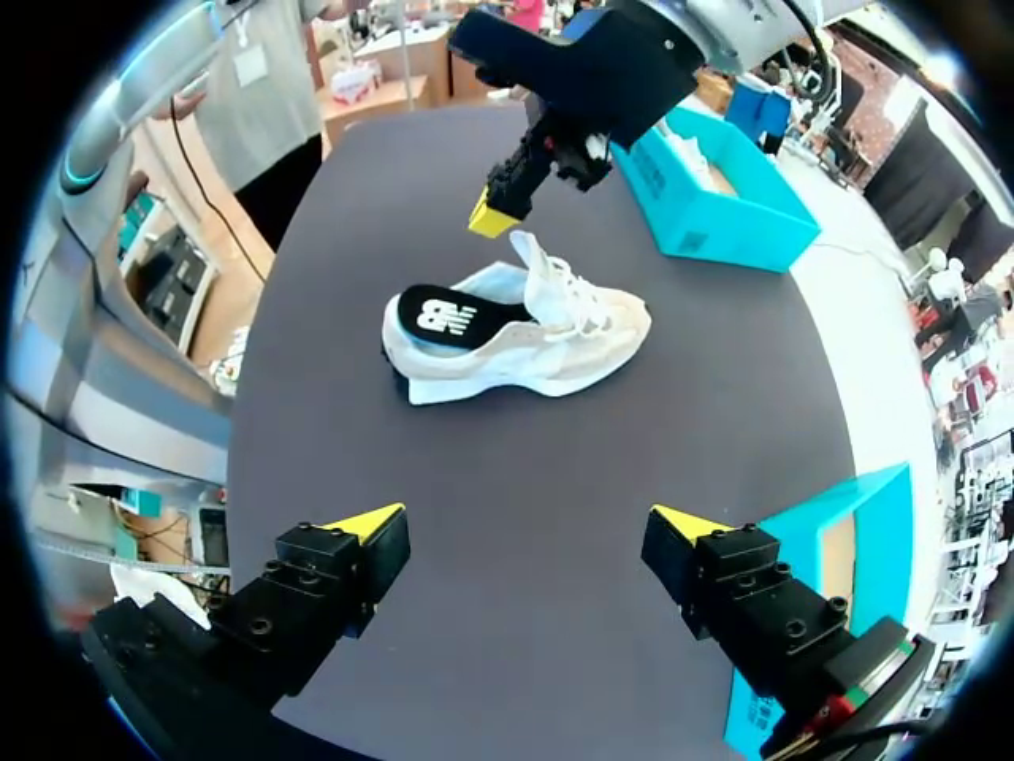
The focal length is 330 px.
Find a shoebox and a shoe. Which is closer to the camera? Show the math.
Shoebox: at (758, 225), depth ~ 38.1 cm
Shoe: at (536, 328), depth ~ 28.3 cm
Comparison: 28.3 < 38.1
Closer: shoe
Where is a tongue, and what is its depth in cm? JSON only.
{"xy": [544, 289], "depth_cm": 27.3}
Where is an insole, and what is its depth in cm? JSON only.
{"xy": [438, 316], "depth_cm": 27.9}
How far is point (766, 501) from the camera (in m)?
0.340
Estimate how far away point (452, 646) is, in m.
0.268
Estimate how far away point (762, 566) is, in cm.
6.1
